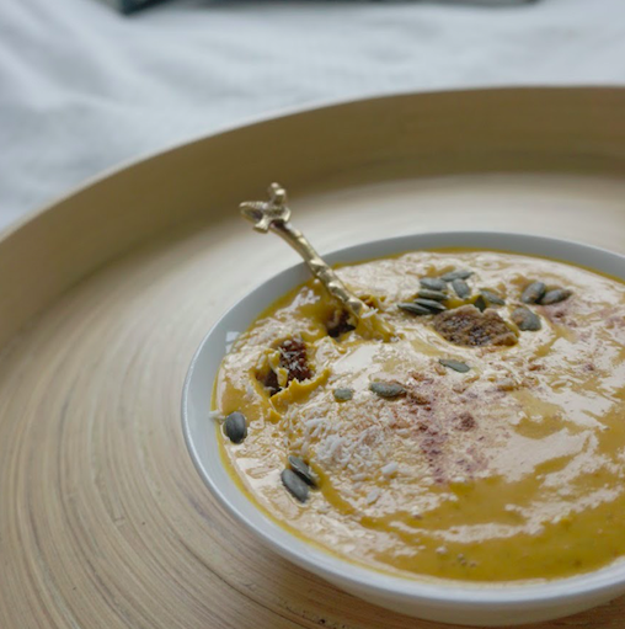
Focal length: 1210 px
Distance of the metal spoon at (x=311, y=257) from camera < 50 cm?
Yes.
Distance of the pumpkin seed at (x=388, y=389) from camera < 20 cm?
No.
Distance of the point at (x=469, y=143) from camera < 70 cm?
Yes.
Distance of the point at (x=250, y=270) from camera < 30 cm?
No.
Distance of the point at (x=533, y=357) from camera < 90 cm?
Yes.
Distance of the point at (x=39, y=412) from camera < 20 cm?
No.
